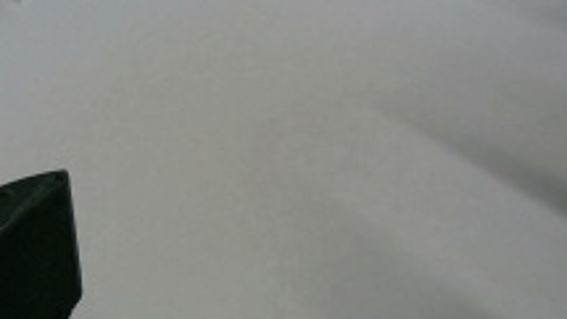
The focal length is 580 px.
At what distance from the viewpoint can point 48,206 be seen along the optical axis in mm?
82

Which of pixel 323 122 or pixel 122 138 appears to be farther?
pixel 122 138

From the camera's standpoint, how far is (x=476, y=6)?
219 millimetres

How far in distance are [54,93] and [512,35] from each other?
0.628ft

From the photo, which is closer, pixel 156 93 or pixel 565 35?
pixel 565 35

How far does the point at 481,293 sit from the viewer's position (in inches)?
5.79

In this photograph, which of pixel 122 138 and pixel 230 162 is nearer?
pixel 230 162

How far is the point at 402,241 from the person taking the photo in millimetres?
163

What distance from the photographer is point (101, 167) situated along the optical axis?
0.706 ft

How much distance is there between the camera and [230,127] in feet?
0.689

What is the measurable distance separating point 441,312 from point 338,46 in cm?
11.6

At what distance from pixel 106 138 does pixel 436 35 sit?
0.133 meters

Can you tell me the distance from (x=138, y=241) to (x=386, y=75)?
4.09 inches

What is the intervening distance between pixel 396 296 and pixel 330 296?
0.059 ft

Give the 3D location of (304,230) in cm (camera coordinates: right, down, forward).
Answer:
(0.6, 2.1, 17.3)

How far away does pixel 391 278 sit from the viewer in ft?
0.512

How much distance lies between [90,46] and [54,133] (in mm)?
55

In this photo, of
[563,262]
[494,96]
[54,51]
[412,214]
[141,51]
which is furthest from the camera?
[54,51]

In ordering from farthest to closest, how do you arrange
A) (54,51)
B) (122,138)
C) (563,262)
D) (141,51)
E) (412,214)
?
(54,51)
(141,51)
(122,138)
(412,214)
(563,262)

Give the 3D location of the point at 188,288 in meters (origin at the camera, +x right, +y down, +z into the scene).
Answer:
(-0.028, 0.038, 0.171)

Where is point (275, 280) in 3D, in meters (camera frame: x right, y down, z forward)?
(-0.002, 0.035, 0.165)

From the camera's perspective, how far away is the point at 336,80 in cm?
21.3

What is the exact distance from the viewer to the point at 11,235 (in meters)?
0.073
